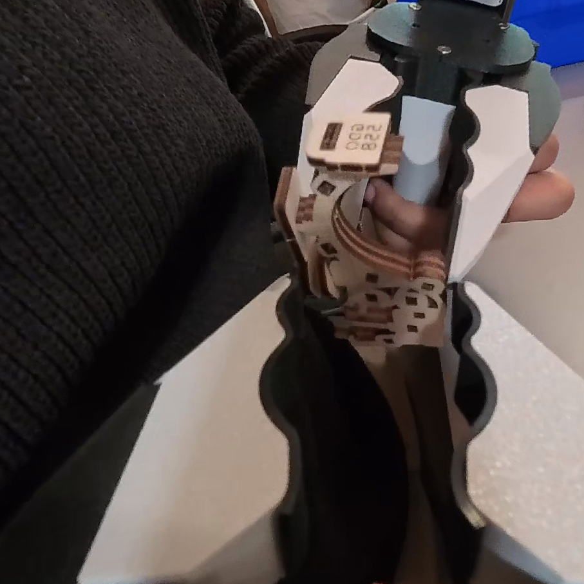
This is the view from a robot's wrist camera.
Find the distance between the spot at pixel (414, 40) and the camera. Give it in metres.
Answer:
0.21 metres
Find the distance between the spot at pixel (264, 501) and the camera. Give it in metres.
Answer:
0.07 metres
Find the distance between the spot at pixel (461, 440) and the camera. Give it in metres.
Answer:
0.20 metres
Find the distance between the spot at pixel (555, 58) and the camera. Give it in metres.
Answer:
0.48 metres
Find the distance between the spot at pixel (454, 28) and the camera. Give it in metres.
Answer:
0.22 metres
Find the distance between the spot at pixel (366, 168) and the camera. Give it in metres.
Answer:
0.11 metres
